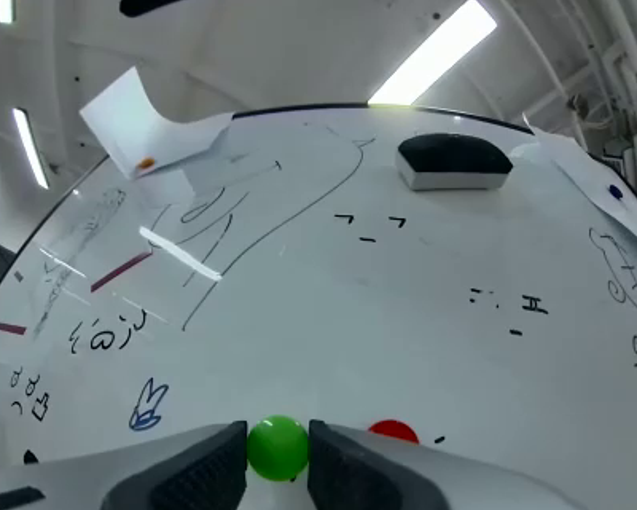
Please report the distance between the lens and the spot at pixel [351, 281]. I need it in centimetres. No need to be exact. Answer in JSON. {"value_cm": 17}
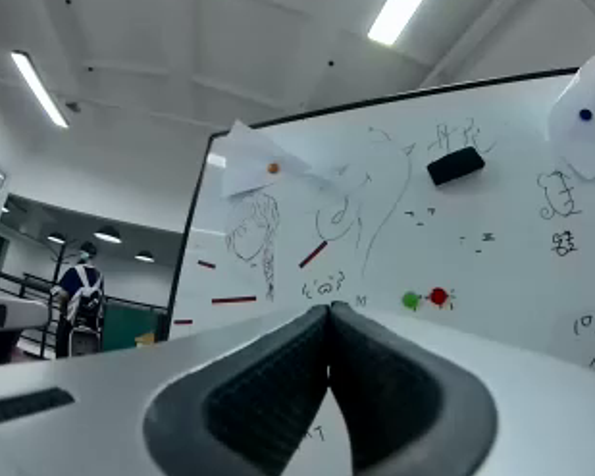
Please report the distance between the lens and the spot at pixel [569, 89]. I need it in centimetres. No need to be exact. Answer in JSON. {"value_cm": 46}
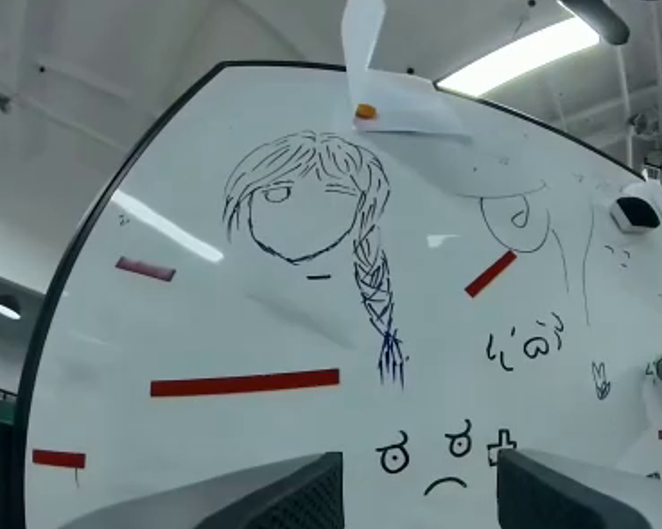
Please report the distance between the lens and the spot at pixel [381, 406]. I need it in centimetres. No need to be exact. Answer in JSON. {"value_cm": 16}
